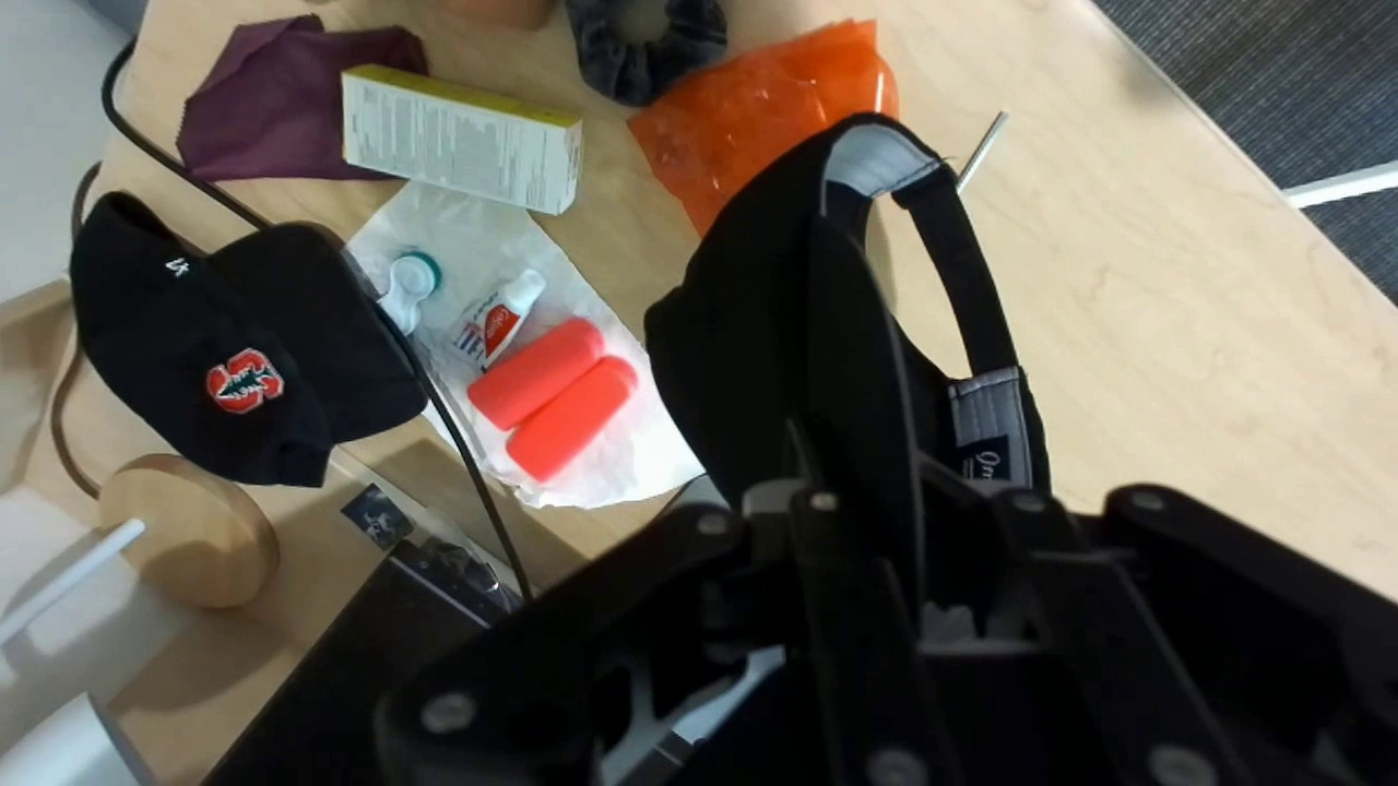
Q1. Could a parallel gripper set to 50mm close around the red logo at (x=245, y=380)?
A1. yes

Q2. Determine the physical width of the white-yellow box at (x=449, y=134). Use mm.
A2. ~56mm

Q3. Estimate the actual length of the white-yellow box at (x=449, y=134). Use mm.
A3. ~136mm

Q4. Depth of the red logo at (x=245, y=380) from the viewer? Use mm.
A4. ~533mm

